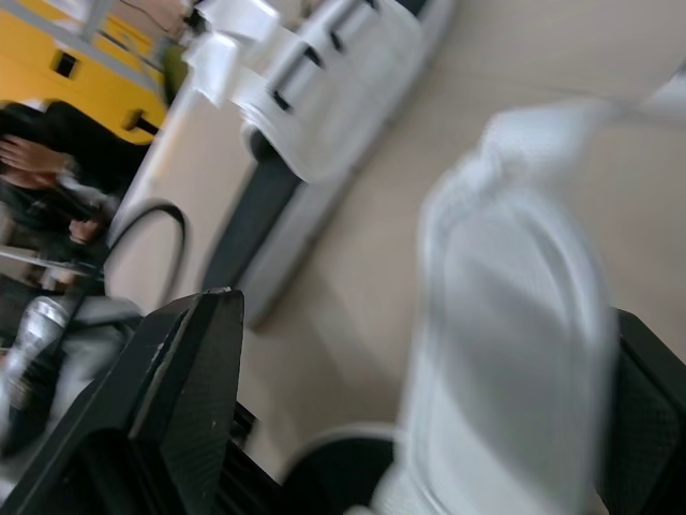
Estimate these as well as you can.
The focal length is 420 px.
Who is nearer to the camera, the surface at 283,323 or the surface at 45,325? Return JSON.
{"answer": "surface at 45,325"}

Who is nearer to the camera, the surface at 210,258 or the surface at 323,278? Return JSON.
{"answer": "surface at 323,278"}

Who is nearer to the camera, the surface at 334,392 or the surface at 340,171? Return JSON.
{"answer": "surface at 334,392"}

